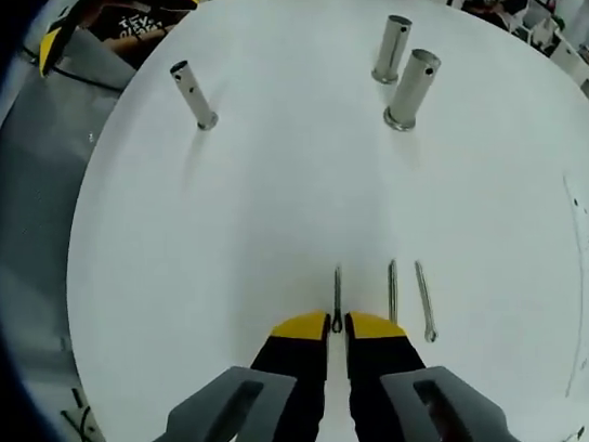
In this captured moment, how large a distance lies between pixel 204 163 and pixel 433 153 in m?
0.174

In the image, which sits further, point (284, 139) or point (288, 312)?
point (284, 139)

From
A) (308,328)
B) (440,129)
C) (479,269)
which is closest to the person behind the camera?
(308,328)

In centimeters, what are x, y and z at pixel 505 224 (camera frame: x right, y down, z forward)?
(16.2, 0.5, 12.3)

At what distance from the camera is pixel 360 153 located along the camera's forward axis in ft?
0.491

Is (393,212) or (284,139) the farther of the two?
(284,139)

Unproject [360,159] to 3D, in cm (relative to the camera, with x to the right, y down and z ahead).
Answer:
(4.4, -4.2, 14.8)

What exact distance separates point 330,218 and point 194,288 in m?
0.099

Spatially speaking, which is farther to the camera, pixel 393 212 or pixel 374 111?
pixel 374 111

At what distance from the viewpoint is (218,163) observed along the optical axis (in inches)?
6.24

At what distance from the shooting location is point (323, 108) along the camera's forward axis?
16.4 centimetres

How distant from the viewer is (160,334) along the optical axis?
0.128 m

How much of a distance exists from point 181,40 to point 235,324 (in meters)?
0.378

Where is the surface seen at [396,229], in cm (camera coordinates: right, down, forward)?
(6.3, 0.5, 13.3)

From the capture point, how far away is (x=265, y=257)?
0.136 m

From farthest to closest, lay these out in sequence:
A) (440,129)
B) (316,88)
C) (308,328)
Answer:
1. (316,88)
2. (440,129)
3. (308,328)

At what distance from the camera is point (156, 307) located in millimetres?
134

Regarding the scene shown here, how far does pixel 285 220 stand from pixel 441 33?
35.6 centimetres

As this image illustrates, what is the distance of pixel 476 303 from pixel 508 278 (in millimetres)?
38

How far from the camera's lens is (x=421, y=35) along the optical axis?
0.196 m

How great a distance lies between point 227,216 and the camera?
5.75 inches

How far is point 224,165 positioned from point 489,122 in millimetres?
247

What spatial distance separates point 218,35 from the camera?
224 millimetres
